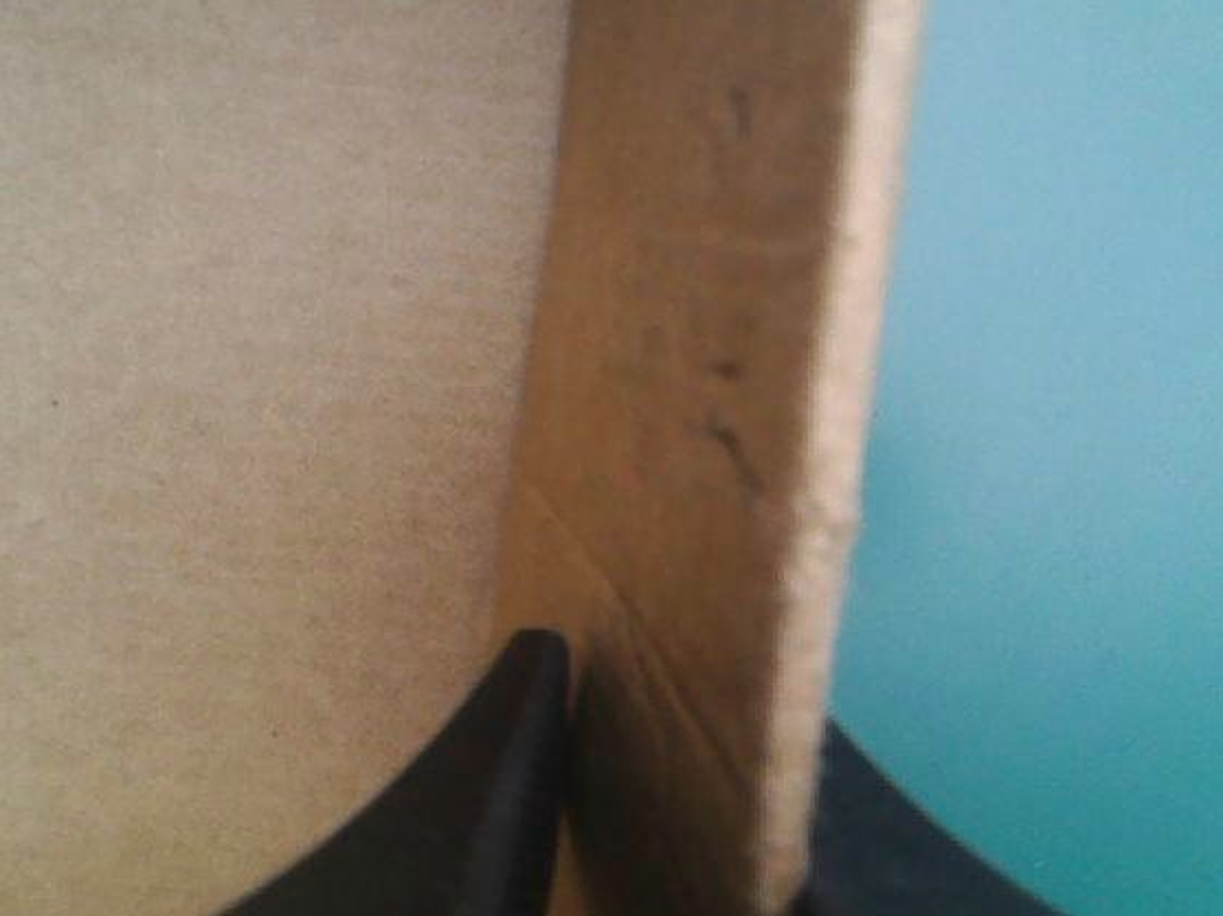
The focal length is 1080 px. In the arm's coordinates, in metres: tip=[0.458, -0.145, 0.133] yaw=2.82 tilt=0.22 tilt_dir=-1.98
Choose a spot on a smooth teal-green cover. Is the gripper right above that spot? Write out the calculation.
Smooth teal-green cover: at (1085, 640)
Spot straight below the gripper: (640, 708)
Error right in the image: about 0.079 m
Error up in the image: about -0.014 m (measured parallel to the ground, though from here the point appears above the landing spot)
Image right, in the arm's axes = (cos(yaw), sin(yaw)) = (cos(2.82), sin(2.82)) = (-0.949, 0.316)
Image up, in the arm's axes = (-sin(yaw), cos(yaw)) = (-0.316, -0.949)
Move = error right * image right + error up * image up = 0.079 * (-0.949, 0.316) + (-0.014) * (-0.316, -0.949) = (-0.071, 0.038) m
New position = tip + move = (0.458, -0.145) + (-0.071, 0.038) = (0.387, -0.107) m
Distance to move = sqrt((-0.071)^2 + 0.038^2) = 0.081 m
Lined up (within 0.02 m)? 0.081 >= 0.02, so no
